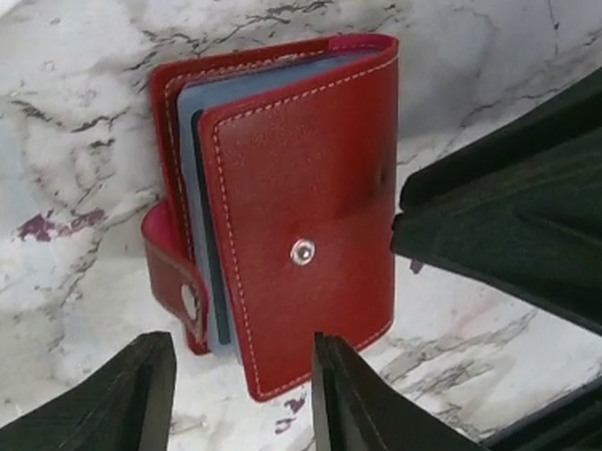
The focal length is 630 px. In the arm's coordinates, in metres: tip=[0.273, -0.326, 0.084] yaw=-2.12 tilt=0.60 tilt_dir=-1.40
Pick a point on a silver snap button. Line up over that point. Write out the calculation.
Silver snap button: pixel (302, 252)
Going straight down, the gripper lands at: (173, 264)
Error right in the image ≈ 0.037 m
Error up in the image ≈ 0.000 m
Image right, in the arm's axes = (cos(yaw), sin(yaw)) = (cos(-2.12), sin(-2.12)) = (-0.522, -0.853)
Image up, in the arm's axes = (-sin(yaw), cos(yaw)) = (0.853, -0.522)
Move = error right × image right + error up × image up = 0.037 × (-0.522, -0.853) + 0.000 × (0.853, -0.522) = (-0.019, -0.032) m
New position = tip + move = (0.273, -0.326) + (-0.019, -0.032) = (0.254, -0.358) m
Distance to move = √((-0.019)² + (-0.032)²) = 0.037 m
Already lined up (within 0.02 m)? 0.037 ≥ 0.02, so no
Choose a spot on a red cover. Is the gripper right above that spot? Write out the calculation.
Red cover: pixel (302, 153)
Going straight down, the gripper lands at: (173, 264)
Error right in the image ≈ 0.035 m
Error up in the image ≈ 0.032 m
Image right, in the arm's axes = (cos(yaw), sin(yaw)) = (cos(-2.12), sin(-2.12)) = (-0.522, -0.853)
Image up, in the arm's axes = (-sin(yaw), cos(yaw)) = (0.853, -0.522)
Move = error right × image right + error up × image up = 0.035 × (-0.522, -0.853) + 0.032 × (0.853, -0.522) = (0.009, -0.047) m
New position = tip + move = (0.273, -0.326) + (0.009, -0.047) = (0.282, -0.373) m
Distance to move = √(0.009² + (-0.047)²) = 0.048 m
Lined up (within 0.02 m)? 0.048 ≥ 0.02, so no
